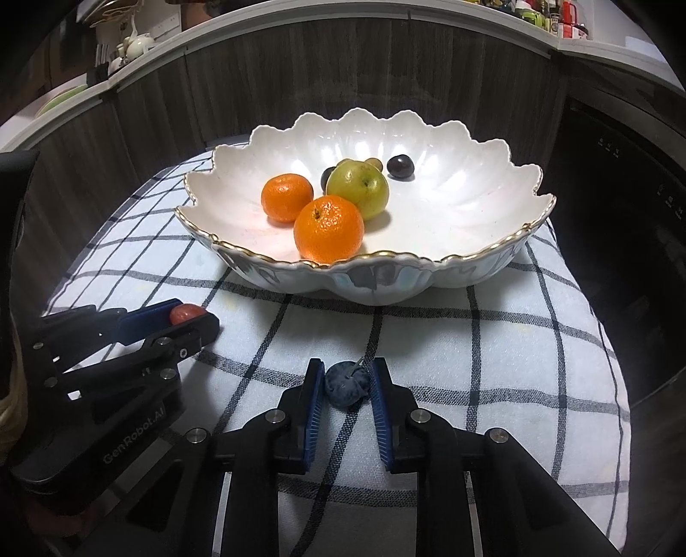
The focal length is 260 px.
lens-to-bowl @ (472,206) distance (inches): 8.3
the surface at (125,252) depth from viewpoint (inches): 8.4
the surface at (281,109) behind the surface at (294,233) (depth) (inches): 15.0
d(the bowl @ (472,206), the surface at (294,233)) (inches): 6.3
